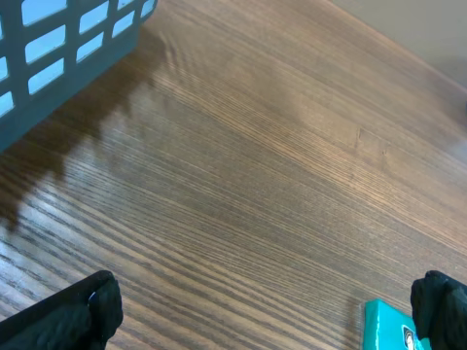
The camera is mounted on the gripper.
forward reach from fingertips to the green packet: 7.2 cm
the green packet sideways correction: 8.1 cm to the right
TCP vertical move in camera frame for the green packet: Down
